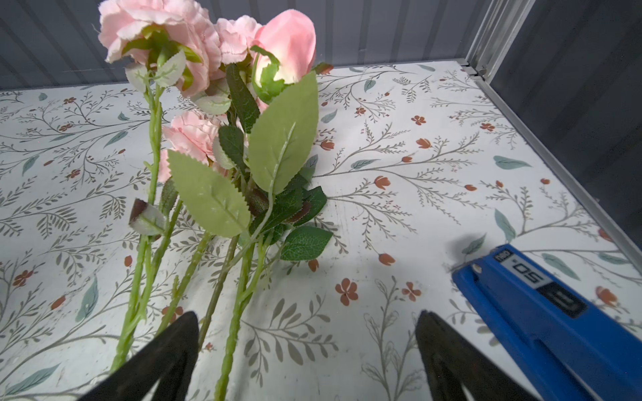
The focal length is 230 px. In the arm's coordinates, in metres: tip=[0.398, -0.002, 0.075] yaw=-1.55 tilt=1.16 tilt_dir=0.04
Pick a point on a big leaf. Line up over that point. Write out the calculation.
Big leaf: pixel (212, 199)
Where the gripper would land: (316, 350)
Offset right in the image ≈ -0.057 m
Offset up in the image ≈ 0.058 m
Image right, in the arm's axes = (cos(yaw), sin(yaw)) = (cos(-1.55), sin(-1.55)) = (0.021, -1.000)
Image up, in the arm's axes = (-sin(yaw), cos(yaw)) = (1.000, 0.021)
Move = offset right × image right + offset up × image up = -0.057 × (0.021, -1.000) + 0.058 × (1.000, 0.021) = (0.057, 0.058) m
Goal = tip + move = (0.398, -0.002) + (0.057, 0.058) = (0.455, 0.056) m
Length of the move = √(0.057² + 0.058²) = 0.081 m
Lined up already (within 0.02 m)? 0.081 ≥ 0.02, so no
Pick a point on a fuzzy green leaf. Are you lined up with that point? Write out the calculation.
Fuzzy green leaf: pixel (306, 241)
Where the gripper would land: (316, 350)
Offset right in the image ≈ -0.007 m
Offset up in the image ≈ 0.061 m
Image right, in the arm's axes = (cos(yaw), sin(yaw)) = (cos(-1.55), sin(-1.55)) = (0.021, -1.000)
Image up, in the arm's axes = (-sin(yaw), cos(yaw)) = (1.000, 0.021)
Move = offset right × image right + offset up × image up = -0.007 × (0.021, -1.000) + 0.061 × (1.000, 0.021) = (0.061, 0.008) m
Goal = tip + move = (0.398, -0.002) + (0.061, 0.008) = (0.459, 0.006) m
Length of the move = √(0.061² + 0.008²) = 0.062 m
Lined up (within 0.02 m)? 0.062 ≥ 0.02, so no
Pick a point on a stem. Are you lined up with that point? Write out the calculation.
Stem: pixel (235, 324)
Where the gripper would land: (316, 350)
Offset right in the image ≈ -0.052 m
Offset up in the image ≈ 0.011 m
Image right, in the arm's axes = (cos(yaw), sin(yaw)) = (cos(-1.55), sin(-1.55)) = (0.021, -1.000)
Image up, in the arm's axes = (-sin(yaw), cos(yaw)) = (1.000, 0.021)
Move = offset right × image right + offset up × image up = -0.052 × (0.021, -1.000) + 0.011 × (1.000, 0.021) = (0.010, 0.052) m
Goal = tip + move = (0.398, -0.002) + (0.010, 0.052) = (0.408, 0.050) m
Length of the move = √(0.010² + 0.052²) = 0.053 m
Lined up (within 0.02 m)? 0.053 ≥ 0.02, so no
